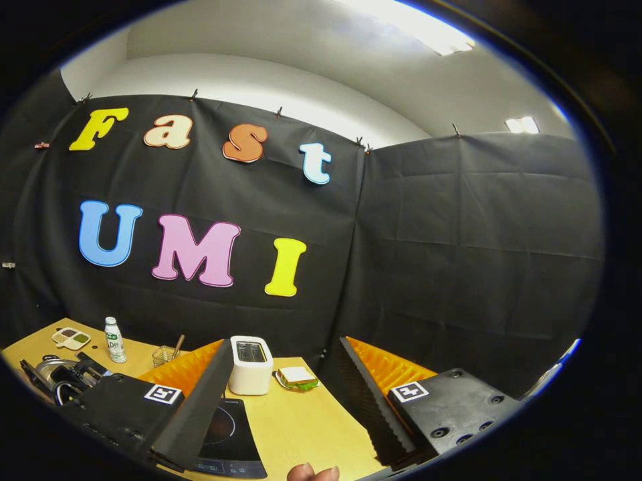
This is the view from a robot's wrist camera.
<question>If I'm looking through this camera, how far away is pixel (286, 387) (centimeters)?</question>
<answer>roughly 54.1 cm</answer>
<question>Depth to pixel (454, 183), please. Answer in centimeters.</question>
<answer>roughly 94.1 cm</answer>
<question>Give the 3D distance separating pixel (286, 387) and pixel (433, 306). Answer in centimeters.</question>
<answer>roughly 70.0 cm</answer>
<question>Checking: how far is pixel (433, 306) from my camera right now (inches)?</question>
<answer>roughly 32.6 in</answer>
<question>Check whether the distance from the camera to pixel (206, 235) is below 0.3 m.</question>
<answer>no</answer>
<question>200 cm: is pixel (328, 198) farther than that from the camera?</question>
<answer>no</answer>
